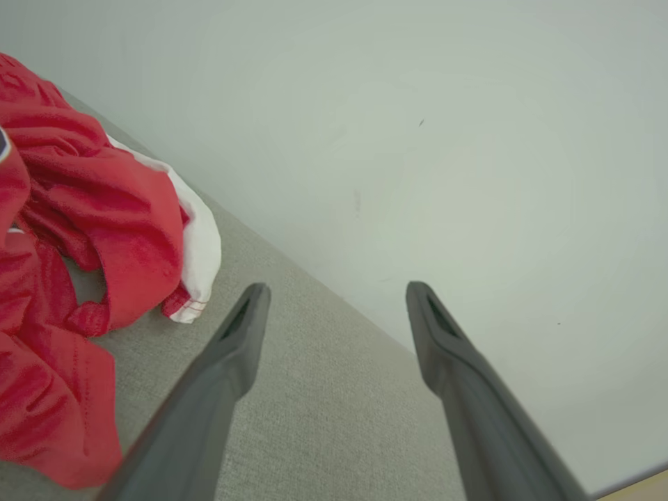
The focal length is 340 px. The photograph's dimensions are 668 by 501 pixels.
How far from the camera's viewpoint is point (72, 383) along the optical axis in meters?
0.147

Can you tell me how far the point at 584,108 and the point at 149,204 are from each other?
657mm

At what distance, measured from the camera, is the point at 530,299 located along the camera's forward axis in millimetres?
726

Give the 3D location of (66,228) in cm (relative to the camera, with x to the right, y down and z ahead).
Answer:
(-14.7, -1.2, 18.2)

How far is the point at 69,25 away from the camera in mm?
467

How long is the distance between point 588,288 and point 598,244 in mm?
105

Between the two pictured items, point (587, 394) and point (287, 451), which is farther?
point (587, 394)

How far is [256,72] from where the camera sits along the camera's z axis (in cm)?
50.8

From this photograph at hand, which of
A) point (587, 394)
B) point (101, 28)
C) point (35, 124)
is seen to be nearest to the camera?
point (35, 124)

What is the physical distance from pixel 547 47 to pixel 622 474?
4.582 feet

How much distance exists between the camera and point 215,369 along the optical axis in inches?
2.84

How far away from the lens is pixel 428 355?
8.2cm

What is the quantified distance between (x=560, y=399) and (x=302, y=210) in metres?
0.852

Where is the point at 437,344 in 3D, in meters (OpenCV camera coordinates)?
(0.024, 0.022, 0.078)

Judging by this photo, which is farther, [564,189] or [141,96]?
[564,189]

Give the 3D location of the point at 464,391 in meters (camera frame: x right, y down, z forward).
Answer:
(0.027, 0.029, 0.068)

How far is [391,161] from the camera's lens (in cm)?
57.9

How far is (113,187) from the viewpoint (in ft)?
0.586

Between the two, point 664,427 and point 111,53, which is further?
point 664,427

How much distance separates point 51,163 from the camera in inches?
6.79

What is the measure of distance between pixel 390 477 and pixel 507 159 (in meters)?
0.528

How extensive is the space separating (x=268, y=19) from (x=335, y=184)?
253mm

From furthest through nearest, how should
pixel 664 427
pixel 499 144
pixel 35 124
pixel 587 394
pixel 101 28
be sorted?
pixel 664 427, pixel 587 394, pixel 499 144, pixel 101 28, pixel 35 124
